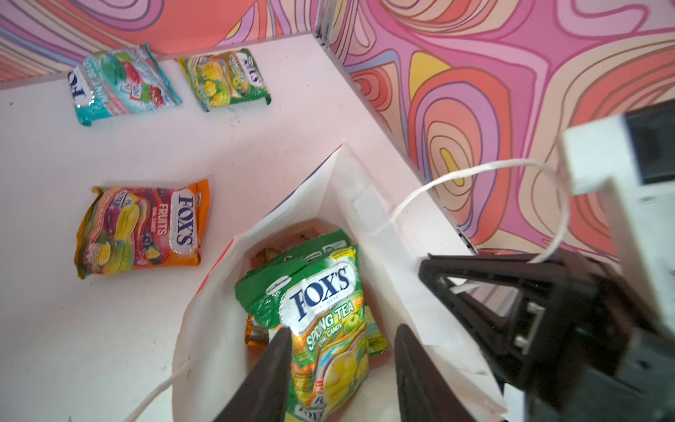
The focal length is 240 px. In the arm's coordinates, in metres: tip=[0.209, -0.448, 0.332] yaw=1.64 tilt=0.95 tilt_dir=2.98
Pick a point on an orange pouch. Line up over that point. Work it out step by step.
Orange pouch: pixel (141, 227)
Where the gripper would land: (275, 332)
Error right in the picture ≈ -0.201 m
Error up in the picture ≈ 0.128 m
Picture right, in the arm's axes = (cos(yaw), sin(yaw)) = (cos(1.64), sin(1.64)) = (-0.069, 0.998)
Picture up, in the arm's axes = (-sin(yaw), cos(yaw)) = (-0.998, -0.069)
Move = error right * picture right + error up * picture up = -0.201 * (-0.069, 0.998) + 0.128 * (-0.998, -0.069) = (-0.114, -0.209) m
New position = tip + move = (0.209, -0.448) + (-0.114, -0.209) = (0.095, -0.657) m
Length of the move = sqrt((-0.114)^2 + (-0.209)^2) = 0.238 m
Lined up before the move (within 0.02 m)? 0.238 >= 0.02, so no
